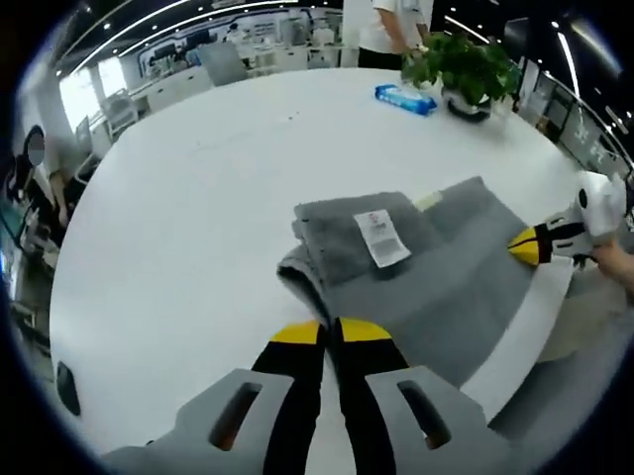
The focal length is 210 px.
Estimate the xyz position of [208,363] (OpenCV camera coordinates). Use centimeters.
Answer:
(-10.2, 11.8, 13.6)

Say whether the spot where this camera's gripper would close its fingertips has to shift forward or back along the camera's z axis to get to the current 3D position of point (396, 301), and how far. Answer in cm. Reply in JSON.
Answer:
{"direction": "forward", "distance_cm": 3.1}

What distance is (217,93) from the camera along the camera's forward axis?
60.8 centimetres

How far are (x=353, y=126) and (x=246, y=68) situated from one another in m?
1.603

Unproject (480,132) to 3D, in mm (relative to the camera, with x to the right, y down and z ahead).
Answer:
(469, -295, 449)

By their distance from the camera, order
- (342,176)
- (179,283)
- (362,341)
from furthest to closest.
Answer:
(342,176), (179,283), (362,341)

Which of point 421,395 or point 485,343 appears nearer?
point 421,395

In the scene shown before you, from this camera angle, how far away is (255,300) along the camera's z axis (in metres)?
0.177

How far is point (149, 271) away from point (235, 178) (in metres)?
0.177

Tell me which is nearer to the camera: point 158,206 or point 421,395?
point 421,395

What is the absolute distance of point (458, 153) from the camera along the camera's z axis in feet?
1.126

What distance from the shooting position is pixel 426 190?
268mm

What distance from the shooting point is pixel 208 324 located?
0.521 feet

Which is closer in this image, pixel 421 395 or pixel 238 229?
pixel 421 395

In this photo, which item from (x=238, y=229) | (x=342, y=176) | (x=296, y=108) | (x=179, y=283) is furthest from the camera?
(x=296, y=108)

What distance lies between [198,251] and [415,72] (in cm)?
69.8

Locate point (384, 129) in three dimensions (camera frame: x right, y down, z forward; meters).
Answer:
(0.122, -0.204, 0.379)

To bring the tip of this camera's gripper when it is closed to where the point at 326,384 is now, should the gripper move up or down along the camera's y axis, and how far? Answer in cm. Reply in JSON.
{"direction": "down", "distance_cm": 7.1}

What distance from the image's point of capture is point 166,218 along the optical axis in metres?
0.234

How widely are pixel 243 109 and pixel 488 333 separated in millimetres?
645

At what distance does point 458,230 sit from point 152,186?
1.576 feet

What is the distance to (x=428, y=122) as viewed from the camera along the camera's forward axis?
16.89 inches

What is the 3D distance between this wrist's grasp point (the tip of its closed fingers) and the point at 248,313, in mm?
83

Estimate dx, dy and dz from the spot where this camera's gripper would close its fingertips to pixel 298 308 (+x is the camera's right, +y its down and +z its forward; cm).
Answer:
(-2.0, 1.8, 4.9)

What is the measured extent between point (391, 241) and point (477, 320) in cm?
12.0

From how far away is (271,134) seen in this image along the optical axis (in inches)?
14.06

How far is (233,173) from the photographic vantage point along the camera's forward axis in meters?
0.286
